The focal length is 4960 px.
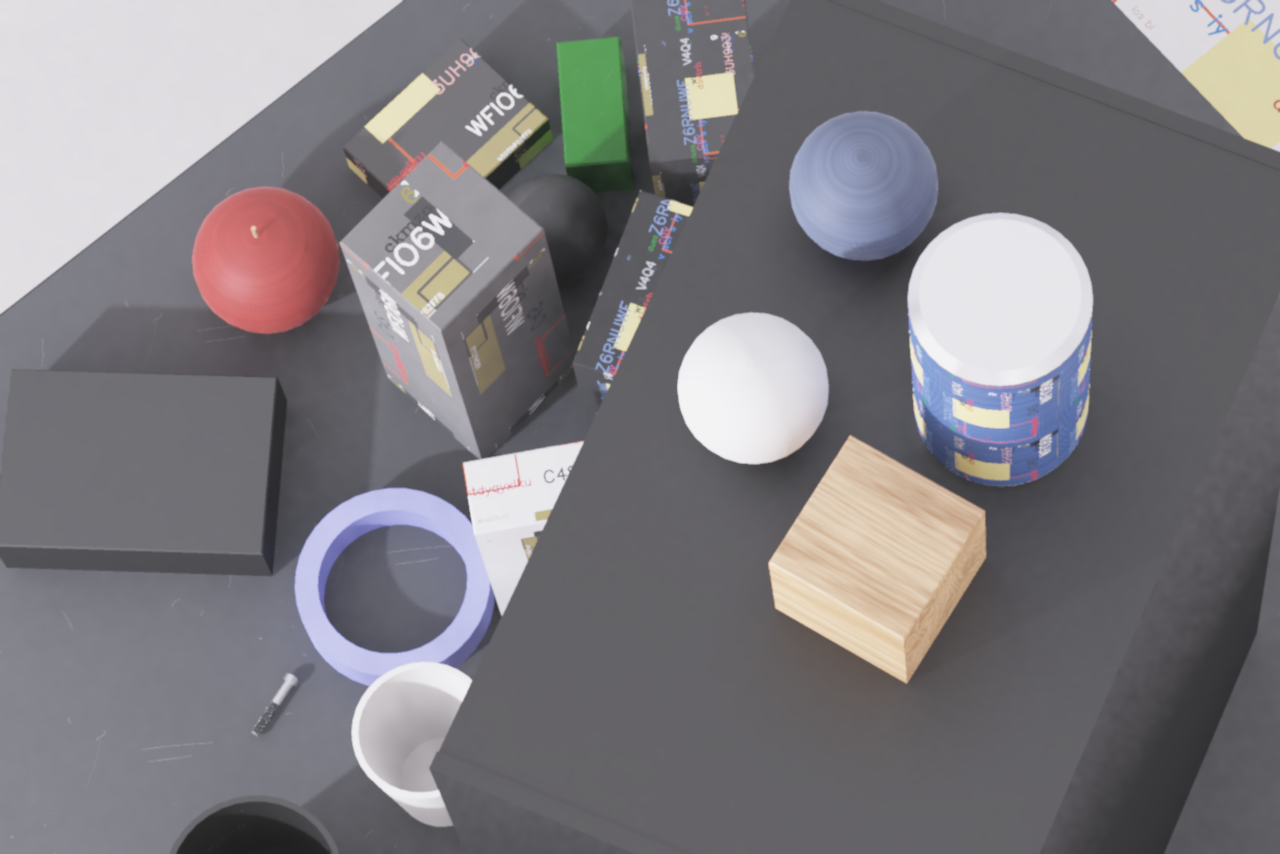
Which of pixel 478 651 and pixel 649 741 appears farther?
pixel 478 651

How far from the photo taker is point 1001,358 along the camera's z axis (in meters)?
1.77

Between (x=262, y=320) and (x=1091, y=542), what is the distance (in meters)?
0.76

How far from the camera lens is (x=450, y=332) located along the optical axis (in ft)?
7.77

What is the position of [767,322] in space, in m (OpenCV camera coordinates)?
(0.048, -0.039, 1.856)

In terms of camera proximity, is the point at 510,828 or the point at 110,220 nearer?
the point at 510,828

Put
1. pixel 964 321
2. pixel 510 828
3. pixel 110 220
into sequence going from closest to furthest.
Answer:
1. pixel 964 321
2. pixel 510 828
3. pixel 110 220

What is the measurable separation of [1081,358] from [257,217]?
2.674 feet

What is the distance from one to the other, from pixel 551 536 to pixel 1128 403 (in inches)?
8.87

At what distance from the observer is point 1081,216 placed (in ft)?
6.28

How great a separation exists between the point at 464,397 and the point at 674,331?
549 millimetres

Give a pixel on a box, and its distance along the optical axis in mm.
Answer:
(461, 300), 2362 mm

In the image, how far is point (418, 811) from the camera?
2.44m

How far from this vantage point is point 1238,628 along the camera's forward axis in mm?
2351

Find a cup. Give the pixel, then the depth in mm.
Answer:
(408, 733), 2471 mm

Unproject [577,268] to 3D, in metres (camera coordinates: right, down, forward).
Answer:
(-0.032, -0.081, 2.536)

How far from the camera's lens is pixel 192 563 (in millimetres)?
2515

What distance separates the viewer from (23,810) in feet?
8.20

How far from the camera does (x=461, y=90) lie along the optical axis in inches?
101.49
